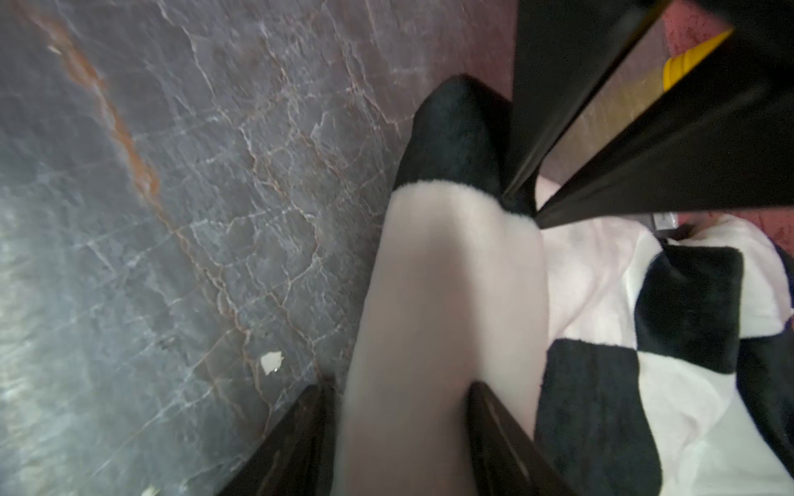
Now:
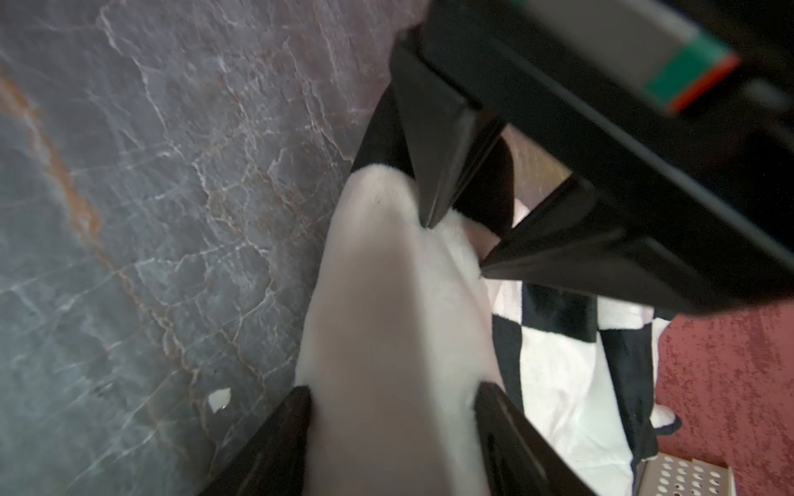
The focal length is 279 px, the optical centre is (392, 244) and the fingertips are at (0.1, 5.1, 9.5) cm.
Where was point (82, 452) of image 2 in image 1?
[151, 400]
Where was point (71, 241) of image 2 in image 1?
[135, 201]
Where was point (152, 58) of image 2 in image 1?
[200, 27]
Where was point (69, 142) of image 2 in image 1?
[130, 109]
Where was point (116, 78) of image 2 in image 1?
[169, 47]
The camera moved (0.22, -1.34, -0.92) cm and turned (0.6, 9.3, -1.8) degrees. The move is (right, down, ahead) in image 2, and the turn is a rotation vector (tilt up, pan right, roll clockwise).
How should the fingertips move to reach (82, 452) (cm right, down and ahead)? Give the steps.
Match in image 1: (151, 400)
Lens distortion: small
With the camera's turn undone = (151, 400) rotated by (-0.6, -9.3, 1.8) degrees = (50, 423)
Shift in x = 50 - 82 = -32 px
Pixels from centre = 50 - 392 = -342 px
Depth = (focal length × move right - pixels from centre × move ahead) / shift = (279 × 0.22 - (-342) × (-0.92)) / (-32) = (61.38 - 314.64) / (-32) = -253.26 / (-32) = 7.9 cm
Right of the camera ≈ -8.8 cm
Down from the camera ≈ 5.5 cm
From the fingertips = (right, down, depth) - fingertips = (-8.8, 5.5, 7.9) - (0.1, 5.1, 9.5) = (-8.9, 0.4, -1.6) cm
Would the fingertips close on that exact spot? no
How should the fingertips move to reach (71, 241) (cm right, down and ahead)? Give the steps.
Match in image 1: (135, 201)
Lens distortion: small
With the camera's turn undone = (135, 201) rotated by (-0.6, -9.3, 1.8) degrees = (38, 186)
Shift in y = 186 - 241 = -55 px
Pixels from centre = 186 - 244 = -58 px
Depth = (focal length × move down - pixels from centre × move ahead) / shift = (279 × (-1.34) - (-58) × (-0.92)) / (-55) = (-373.86 - 53.36) / (-55) = -427.22 / (-55) = 7.8 cm
Right of the camera = (x - centre x) × depth / focal length = (71 - 392) × 7.8 / 279 = -9.0 cm
Down from the camera = (y - centre y) × depth / focal length = (241 - 244) × 7.8 / 279 = -0.1 cm
From the fingertips = (right, down, depth) - fingertips = (-9.0, -0.1, 7.8) - (0.1, 5.1, 9.5) = (-9.1, -5.2, -1.7) cm
Would the fingertips close on that exact spot? no
